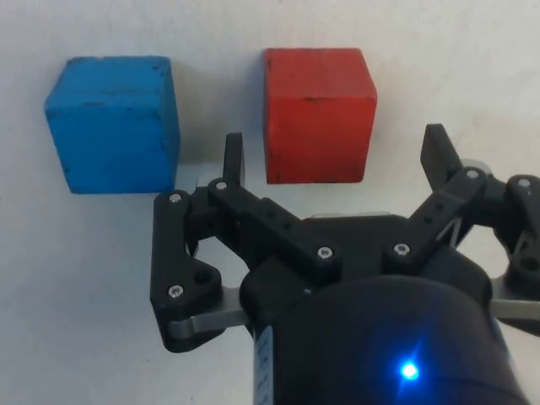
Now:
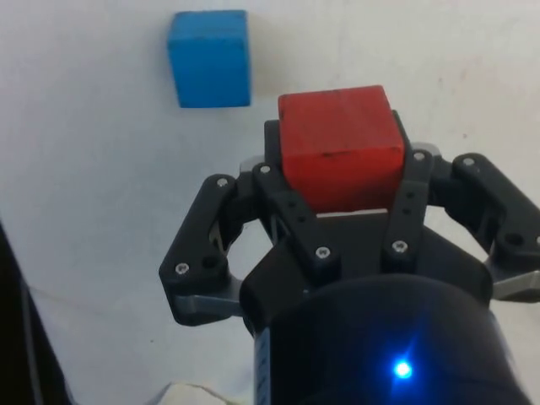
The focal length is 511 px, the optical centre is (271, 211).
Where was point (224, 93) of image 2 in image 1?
[136, 175]
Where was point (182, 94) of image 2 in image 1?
[72, 177]
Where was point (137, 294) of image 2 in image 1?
[49, 382]
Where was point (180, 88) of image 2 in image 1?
[71, 169]
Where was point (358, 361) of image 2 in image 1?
on the gripper
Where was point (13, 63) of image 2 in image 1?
out of view
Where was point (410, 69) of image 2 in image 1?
[387, 132]
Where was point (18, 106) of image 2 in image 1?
out of view
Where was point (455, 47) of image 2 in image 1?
[445, 107]
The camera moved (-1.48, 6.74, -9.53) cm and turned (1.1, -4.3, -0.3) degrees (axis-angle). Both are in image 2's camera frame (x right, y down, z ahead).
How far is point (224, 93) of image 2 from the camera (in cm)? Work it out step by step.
Match in image 1: (136, 175)
Lens distortion: small
With the camera's turn undone = (136, 175) rotated by (-1.1, 4.3, 0.3) degrees = (177, 185)
Disparity in y = 185 - 93 = 92 px
Pixels from centre = 185 - 211 = -26 px
Depth = (focal length · move down - pixels from centre · move ahead) / disparity = (511 · 6.74 - (-26) · (-9.53)) / 92 = (3444.14 - 247.78) / 92 = 3196.36 / 92 = 34.7 cm
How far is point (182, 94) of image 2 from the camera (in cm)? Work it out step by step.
Match in image 1: (72, 177)
Lens distortion: small
With the camera's turn undone = (72, 177) rotated by (-1.1, 4.3, 0.3) degrees = (115, 187)
Disparity in y = 187 - 94 = 93 px
Pixels from centre = 187 - 211 = -24 px
Depth = (focal length · move down - pixels from centre · move ahead) / disparity = (511 · 6.74 - (-24) · (-9.53)) / 93 = (3444.14 - 228.72) / 93 = 3215.42 / 93 = 34.6 cm
